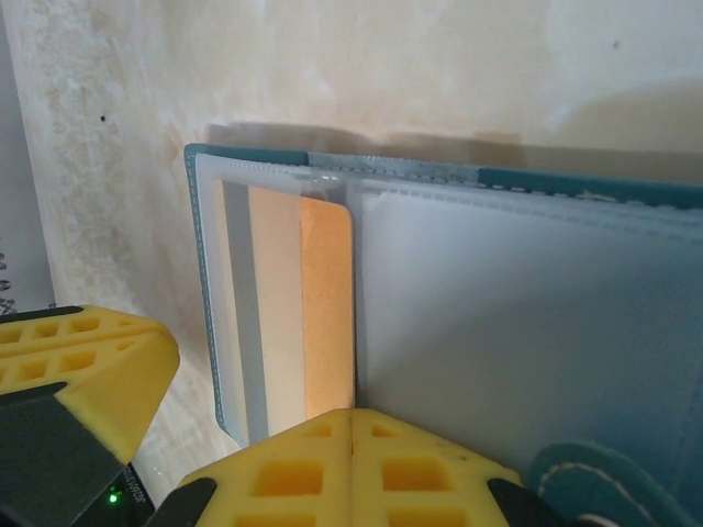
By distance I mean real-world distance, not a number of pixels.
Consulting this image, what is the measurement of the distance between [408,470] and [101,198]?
0.816ft

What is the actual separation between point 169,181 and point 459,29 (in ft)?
0.442

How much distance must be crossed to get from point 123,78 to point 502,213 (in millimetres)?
186

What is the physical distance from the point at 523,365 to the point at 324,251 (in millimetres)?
47

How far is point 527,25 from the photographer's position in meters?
0.060

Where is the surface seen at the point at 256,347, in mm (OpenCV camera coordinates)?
(-29, 24, 130)

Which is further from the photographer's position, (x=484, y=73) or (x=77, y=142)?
(x=77, y=142)

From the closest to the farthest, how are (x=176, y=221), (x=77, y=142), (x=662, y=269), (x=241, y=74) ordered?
(x=662, y=269) → (x=241, y=74) → (x=176, y=221) → (x=77, y=142)

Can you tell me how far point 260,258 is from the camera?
0.117m

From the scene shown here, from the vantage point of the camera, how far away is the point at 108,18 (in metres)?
0.185

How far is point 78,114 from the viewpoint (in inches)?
9.97

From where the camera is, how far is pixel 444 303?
76 millimetres

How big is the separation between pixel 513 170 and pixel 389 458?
0.049m

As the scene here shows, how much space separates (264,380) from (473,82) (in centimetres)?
9.9

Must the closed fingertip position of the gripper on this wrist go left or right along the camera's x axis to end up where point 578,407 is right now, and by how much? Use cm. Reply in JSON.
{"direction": "right", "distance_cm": 3.2}

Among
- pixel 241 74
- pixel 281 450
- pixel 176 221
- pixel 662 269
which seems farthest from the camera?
pixel 176 221

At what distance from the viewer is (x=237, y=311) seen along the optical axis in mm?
135

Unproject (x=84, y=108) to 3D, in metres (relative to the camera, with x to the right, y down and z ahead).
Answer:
(-0.152, -0.091, 0.242)

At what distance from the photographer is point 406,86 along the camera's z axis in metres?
0.078

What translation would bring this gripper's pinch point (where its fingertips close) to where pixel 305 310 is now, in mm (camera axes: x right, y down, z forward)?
(-12, -25, 10)

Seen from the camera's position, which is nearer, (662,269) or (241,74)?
(662,269)

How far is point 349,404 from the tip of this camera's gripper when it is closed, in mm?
7

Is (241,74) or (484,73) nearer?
(484,73)

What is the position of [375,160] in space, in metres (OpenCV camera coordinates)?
(0.005, -0.021, 0.085)

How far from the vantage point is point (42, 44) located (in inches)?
11.33

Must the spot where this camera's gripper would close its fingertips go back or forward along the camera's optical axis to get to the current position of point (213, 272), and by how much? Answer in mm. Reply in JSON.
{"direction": "forward", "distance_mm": 49}

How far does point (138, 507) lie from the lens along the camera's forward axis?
32.1cm
